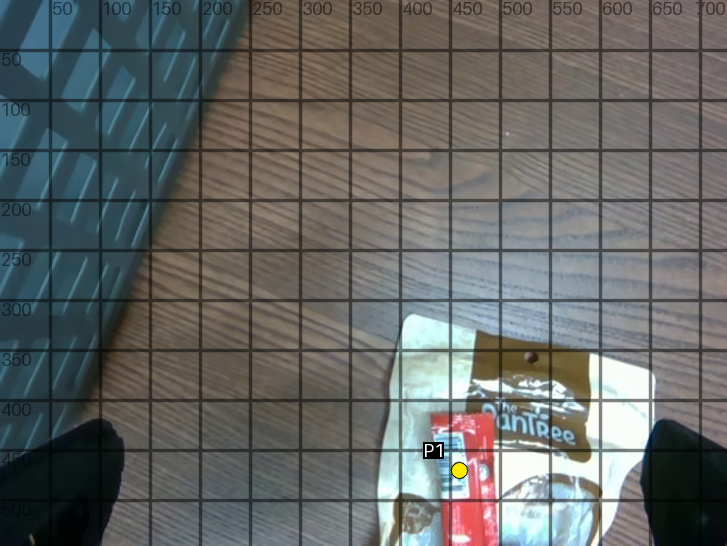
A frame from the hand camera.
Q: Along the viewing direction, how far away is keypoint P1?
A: The range from the camera to keypoint P1 is 25.5 cm.
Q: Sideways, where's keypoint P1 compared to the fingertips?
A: With respect to the gripper tips, the lateral displacement of keypoint P1 is 4.4 cm right.
